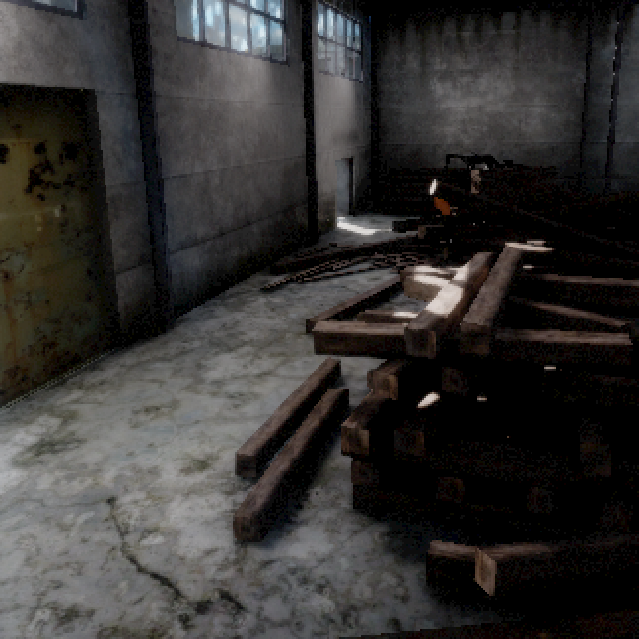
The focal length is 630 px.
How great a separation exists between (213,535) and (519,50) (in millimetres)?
21984

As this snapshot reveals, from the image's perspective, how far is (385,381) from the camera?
5.33 m

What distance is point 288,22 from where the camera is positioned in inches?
614

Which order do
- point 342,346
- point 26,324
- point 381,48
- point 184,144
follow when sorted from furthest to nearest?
point 381,48 > point 184,144 > point 26,324 > point 342,346

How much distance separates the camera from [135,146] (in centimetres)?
993

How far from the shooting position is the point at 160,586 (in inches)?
197

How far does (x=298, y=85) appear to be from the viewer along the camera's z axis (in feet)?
54.3

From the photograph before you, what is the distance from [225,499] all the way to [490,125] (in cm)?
2085

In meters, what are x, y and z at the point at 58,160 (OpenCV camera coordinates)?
(-3.53, -2.20, 8.68)

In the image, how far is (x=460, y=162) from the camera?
78.8 ft

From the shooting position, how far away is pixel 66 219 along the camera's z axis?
8939mm

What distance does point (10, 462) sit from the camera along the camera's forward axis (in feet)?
22.6

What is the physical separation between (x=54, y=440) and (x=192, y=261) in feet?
17.2

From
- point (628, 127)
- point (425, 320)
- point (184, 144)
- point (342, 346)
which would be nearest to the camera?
point (425, 320)

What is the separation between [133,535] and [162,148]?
7011 millimetres

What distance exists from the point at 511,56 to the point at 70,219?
1896 centimetres

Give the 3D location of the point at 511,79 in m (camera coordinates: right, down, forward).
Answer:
(7.21, -9.00, 22.55)

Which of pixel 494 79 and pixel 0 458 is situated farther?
pixel 494 79

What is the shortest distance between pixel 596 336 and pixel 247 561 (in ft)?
11.0

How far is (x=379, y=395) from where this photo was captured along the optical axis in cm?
541

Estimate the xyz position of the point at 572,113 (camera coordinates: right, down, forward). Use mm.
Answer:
(9381, -7665, 22250)

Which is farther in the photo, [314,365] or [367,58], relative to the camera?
[367,58]

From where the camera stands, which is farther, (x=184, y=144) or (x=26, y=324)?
(x=184, y=144)
